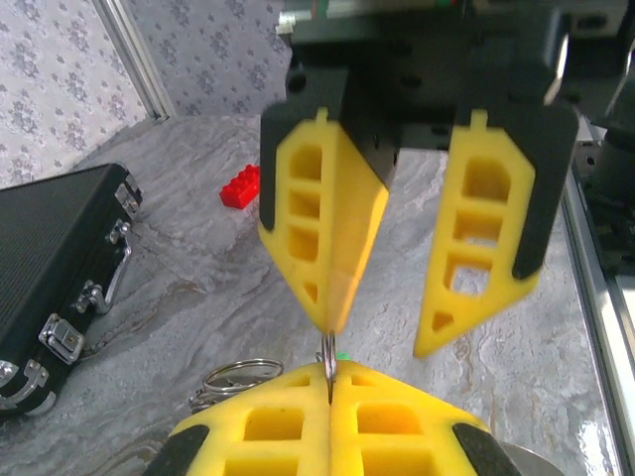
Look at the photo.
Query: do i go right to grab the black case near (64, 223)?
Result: No.
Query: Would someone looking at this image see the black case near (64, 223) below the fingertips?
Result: No.
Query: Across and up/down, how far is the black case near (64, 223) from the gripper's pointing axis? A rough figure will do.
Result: Left 27 centimeters, down 8 centimeters.
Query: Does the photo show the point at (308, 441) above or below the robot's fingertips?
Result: Below.
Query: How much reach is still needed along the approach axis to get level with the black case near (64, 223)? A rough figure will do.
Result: About 29 centimeters.
